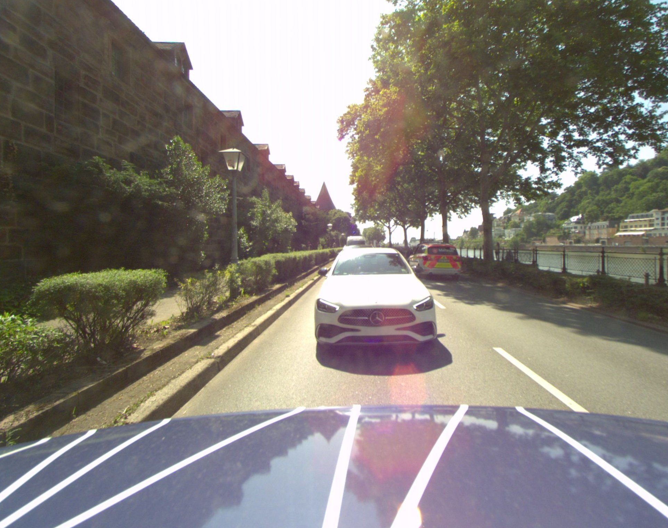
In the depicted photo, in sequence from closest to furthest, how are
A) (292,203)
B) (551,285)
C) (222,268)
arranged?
(551,285) < (222,268) < (292,203)

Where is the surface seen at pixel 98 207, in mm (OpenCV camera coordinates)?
(-6144, -1507, 8775)

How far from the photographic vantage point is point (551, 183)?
24.3 metres

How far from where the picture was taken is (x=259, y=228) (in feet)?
64.9

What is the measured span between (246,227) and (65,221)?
1246 cm

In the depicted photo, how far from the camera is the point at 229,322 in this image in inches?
225

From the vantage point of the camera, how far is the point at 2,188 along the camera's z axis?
738 centimetres

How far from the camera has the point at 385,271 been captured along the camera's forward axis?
21.3 feet

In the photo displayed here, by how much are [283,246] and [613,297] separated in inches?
850

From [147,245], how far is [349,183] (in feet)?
112

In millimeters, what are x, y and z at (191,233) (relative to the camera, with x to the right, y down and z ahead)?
(-5038, -1135, 11783)

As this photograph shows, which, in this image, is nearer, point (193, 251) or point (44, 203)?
point (44, 203)

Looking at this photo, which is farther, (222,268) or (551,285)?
(222,268)

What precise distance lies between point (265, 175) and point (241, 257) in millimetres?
12096

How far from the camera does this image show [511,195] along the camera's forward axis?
3013 centimetres

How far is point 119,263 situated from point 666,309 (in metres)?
12.7

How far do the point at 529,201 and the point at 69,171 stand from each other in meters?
32.0

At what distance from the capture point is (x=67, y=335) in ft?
12.0

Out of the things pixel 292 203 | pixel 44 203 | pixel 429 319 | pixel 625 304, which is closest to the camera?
pixel 429 319

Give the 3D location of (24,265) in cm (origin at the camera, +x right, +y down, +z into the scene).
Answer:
(-717, 0, 801)

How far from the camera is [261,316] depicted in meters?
6.90

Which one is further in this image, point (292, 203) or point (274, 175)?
point (292, 203)

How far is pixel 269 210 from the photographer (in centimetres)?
2118
